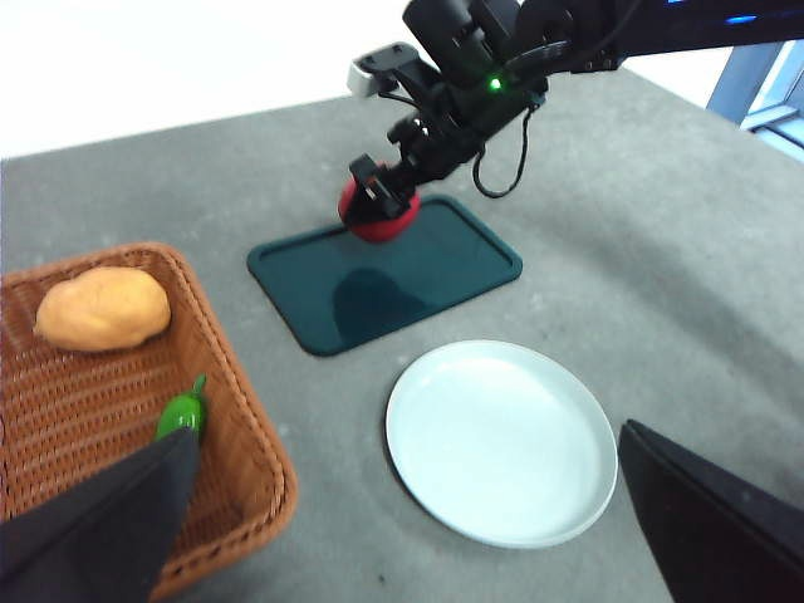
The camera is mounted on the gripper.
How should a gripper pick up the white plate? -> Grip it gently by the rim and keep it level
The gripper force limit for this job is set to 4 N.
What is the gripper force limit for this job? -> 4 N
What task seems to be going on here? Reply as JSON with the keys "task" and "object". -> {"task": "a robot arm is picking up or placing an object at a dark tray", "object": "round red object"}
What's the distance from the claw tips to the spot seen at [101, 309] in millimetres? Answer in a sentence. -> The straight-line distance between the gripper tips and the spot seen at [101, 309] is 392 millimeters.
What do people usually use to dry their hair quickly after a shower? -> A hair dryer
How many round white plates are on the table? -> One
